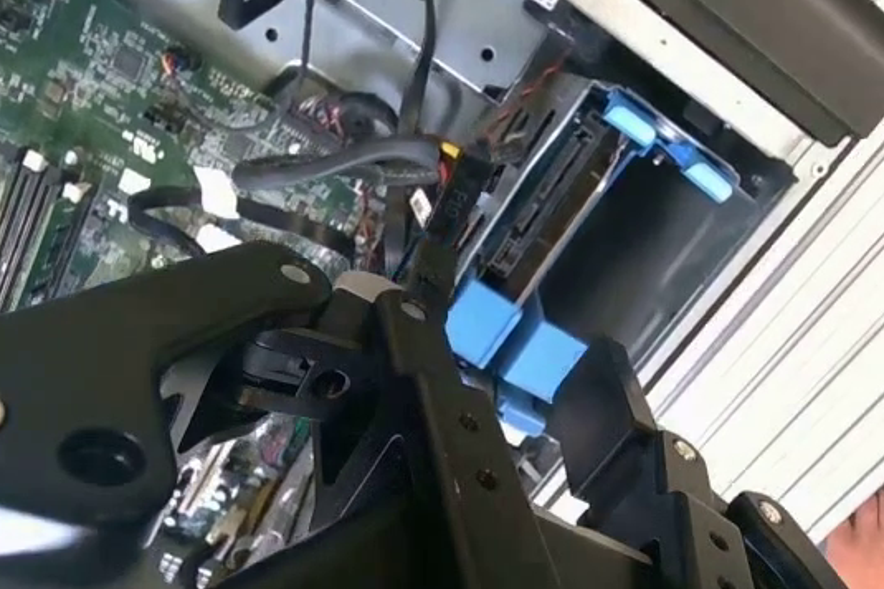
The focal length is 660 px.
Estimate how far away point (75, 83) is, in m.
0.309
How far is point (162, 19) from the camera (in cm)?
30.8
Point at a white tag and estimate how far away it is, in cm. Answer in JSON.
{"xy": [217, 186], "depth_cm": 22.9}
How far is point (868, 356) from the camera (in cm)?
41.7
